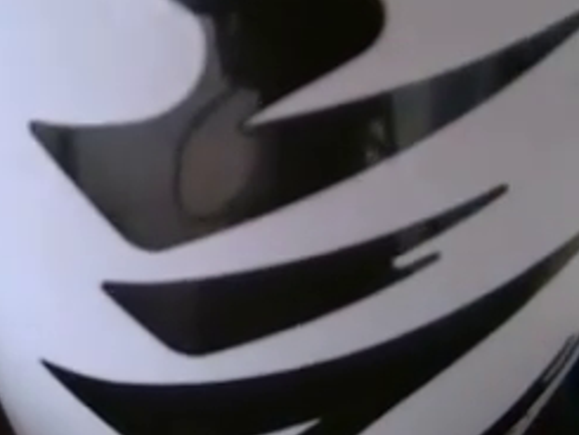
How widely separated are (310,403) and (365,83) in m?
0.03

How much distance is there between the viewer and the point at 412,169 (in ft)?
0.19

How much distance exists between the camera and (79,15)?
50 mm

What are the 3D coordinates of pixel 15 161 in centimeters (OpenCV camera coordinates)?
(-2.1, -0.4, 5.7)

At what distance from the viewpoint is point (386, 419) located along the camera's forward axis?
0.07 metres

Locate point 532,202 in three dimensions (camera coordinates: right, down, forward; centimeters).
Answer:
(1.8, -0.1, 6.1)

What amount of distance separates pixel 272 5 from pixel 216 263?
20 millimetres

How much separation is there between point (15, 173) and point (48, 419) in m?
0.03

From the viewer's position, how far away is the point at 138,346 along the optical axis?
0.209 ft

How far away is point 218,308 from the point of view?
61mm

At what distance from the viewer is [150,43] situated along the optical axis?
0.05 m

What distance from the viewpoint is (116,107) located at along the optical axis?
0.173 ft

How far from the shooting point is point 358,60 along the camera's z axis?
0.170 feet
